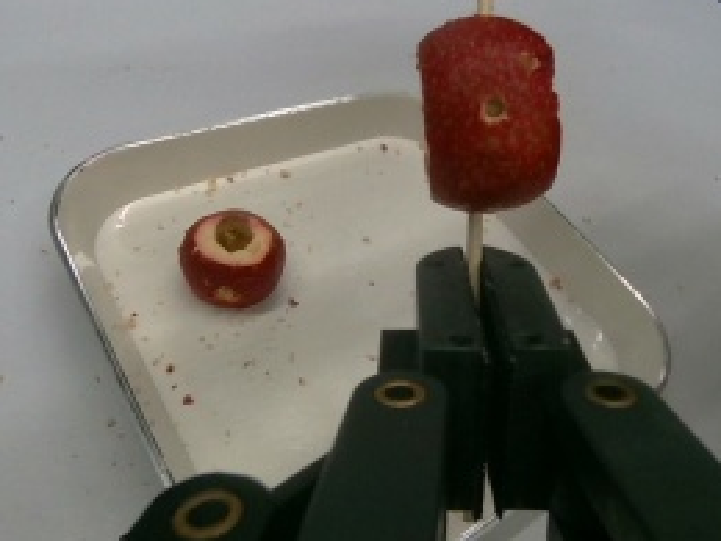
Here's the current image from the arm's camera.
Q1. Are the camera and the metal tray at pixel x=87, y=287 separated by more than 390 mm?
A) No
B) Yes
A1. A

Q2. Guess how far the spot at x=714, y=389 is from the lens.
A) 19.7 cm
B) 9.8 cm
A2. A

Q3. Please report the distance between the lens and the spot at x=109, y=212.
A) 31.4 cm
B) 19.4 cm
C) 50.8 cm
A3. B

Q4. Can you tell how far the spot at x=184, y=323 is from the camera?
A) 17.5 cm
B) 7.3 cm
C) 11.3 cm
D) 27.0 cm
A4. A

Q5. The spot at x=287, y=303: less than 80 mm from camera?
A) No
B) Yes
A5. A

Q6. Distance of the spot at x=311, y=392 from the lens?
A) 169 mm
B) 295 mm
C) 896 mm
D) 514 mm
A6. A

